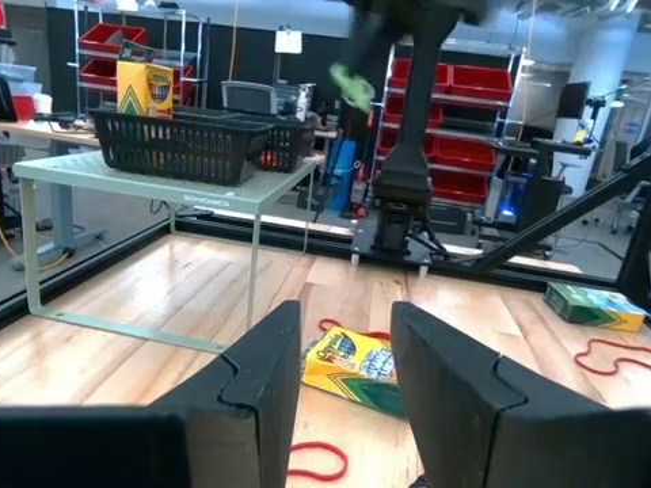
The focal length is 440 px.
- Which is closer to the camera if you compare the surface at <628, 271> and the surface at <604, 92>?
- The surface at <628, 271> sits closer.
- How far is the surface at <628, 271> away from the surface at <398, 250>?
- Looks like 33.6 centimetres.
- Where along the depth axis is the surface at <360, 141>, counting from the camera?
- About 367.6 centimetres.
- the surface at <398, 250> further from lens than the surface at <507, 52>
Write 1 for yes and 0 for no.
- 0
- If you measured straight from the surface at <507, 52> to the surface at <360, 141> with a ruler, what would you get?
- Estimated: 147.9 centimetres.
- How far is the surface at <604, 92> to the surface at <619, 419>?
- Best guess: 465.3 centimetres.
